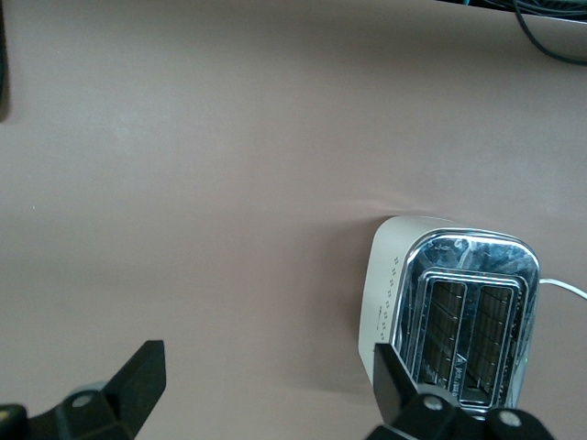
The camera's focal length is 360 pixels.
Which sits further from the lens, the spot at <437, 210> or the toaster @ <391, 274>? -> the spot at <437, 210>
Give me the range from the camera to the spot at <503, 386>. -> 39.6 cm
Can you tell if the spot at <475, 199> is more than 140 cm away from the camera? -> nope
